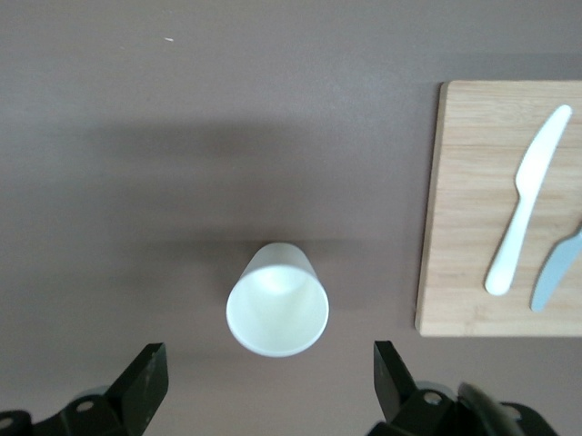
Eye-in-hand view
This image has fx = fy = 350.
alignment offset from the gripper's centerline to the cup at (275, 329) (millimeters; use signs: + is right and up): -2, -43
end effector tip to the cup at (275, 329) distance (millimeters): 125
